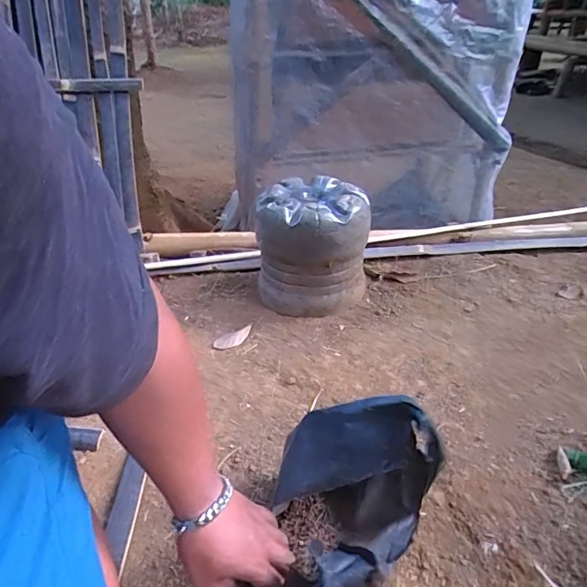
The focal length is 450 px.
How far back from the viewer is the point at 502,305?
40.05 inches

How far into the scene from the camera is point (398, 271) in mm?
1147

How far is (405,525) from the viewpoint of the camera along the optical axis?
0.52m

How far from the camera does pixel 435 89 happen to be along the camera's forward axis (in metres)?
1.27

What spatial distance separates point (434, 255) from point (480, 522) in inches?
29.94

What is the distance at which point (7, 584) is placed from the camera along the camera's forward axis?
29.3 centimetres

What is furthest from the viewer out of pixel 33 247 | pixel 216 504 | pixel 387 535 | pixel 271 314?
pixel 271 314

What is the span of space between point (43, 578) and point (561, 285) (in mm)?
1157

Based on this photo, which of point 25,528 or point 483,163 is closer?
point 25,528

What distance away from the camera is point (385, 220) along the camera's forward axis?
145.1 cm

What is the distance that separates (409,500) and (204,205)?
67.93 inches

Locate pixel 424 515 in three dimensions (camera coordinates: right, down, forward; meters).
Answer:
(0.171, 0.290, 0.583)

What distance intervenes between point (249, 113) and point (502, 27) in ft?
2.34

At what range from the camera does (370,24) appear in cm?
111.8

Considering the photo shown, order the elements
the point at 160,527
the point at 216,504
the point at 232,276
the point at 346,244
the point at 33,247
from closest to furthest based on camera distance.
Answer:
the point at 33,247
the point at 216,504
the point at 160,527
the point at 346,244
the point at 232,276

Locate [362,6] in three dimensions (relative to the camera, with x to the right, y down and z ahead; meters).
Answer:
(0.169, -0.704, 1.096)

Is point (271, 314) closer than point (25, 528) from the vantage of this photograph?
No

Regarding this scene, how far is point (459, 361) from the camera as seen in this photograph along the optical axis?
858 mm

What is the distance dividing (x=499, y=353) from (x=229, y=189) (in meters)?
1.45

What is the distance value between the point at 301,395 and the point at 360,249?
32.0 centimetres

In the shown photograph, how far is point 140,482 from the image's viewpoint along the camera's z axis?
61.8 cm

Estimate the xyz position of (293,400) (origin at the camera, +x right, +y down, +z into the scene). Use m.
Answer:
(0.001, 0.185, 0.776)

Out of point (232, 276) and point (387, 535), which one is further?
point (232, 276)
